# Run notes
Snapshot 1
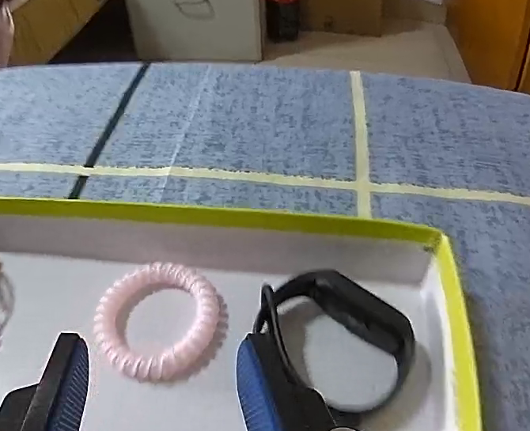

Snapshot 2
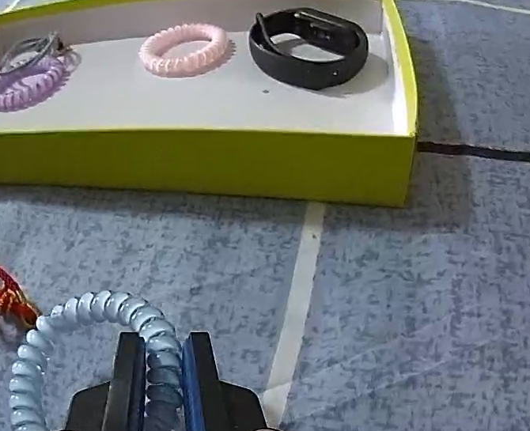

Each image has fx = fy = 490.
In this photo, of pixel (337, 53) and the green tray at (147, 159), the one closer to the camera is the green tray at (147, 159).
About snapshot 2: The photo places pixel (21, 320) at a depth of 6 inches.
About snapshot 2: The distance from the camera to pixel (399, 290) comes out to 6 inches.
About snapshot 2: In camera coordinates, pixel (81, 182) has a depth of 8 inches.
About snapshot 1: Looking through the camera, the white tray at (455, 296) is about 7 inches away.
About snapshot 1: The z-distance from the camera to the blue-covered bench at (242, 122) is 11 inches.
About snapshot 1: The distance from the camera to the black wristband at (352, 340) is 8 inches.
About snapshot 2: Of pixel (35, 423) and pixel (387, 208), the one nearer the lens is pixel (35, 423).
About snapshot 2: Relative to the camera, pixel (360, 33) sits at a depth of 9 inches.
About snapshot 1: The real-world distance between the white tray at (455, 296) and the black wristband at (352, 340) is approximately 2 inches.
